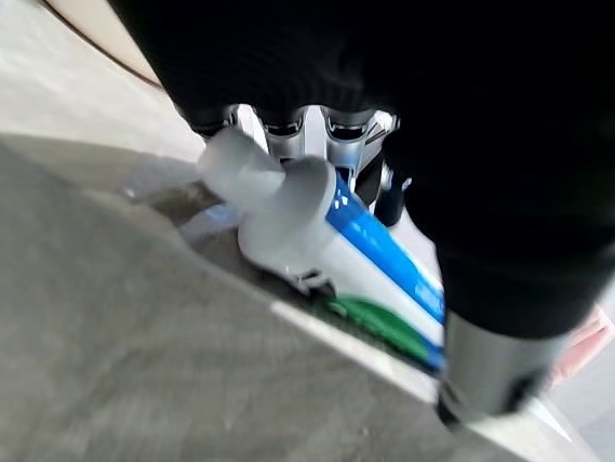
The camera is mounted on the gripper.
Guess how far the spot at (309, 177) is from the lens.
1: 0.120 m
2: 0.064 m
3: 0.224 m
1: 0.120 m
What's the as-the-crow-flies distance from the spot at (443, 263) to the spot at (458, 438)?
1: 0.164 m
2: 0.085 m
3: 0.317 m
1: 0.164 m
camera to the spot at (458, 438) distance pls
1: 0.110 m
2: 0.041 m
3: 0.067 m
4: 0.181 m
4: 0.181 m
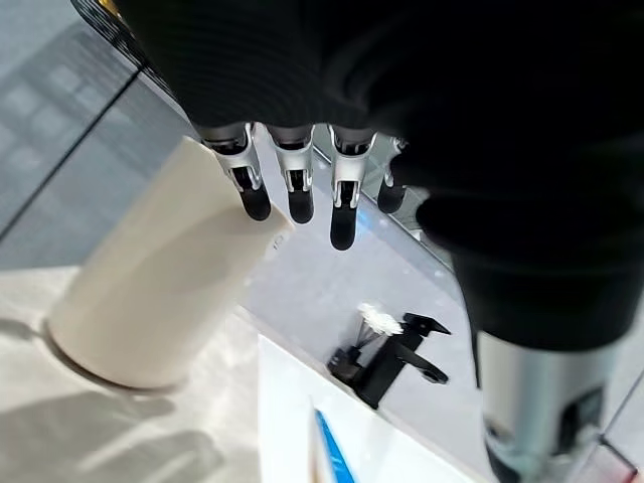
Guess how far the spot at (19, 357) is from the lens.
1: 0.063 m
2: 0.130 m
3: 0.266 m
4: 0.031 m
2: 0.130 m
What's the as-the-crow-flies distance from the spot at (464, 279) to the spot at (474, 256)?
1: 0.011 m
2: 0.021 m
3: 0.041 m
1: 0.011 m
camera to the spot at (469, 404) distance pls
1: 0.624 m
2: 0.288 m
1: 0.624 m
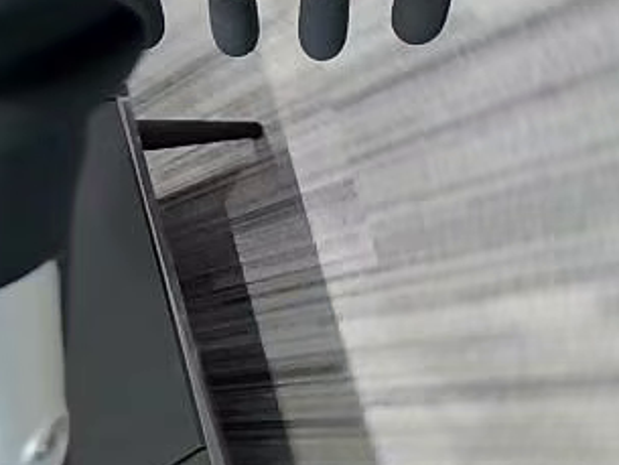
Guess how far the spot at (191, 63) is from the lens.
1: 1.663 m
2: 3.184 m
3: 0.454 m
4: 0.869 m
4: 0.869 m
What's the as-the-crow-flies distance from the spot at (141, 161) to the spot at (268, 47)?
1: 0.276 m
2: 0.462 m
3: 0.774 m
1: 0.276 m
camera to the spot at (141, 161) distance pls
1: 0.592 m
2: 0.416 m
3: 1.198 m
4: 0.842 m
1: 0.592 m
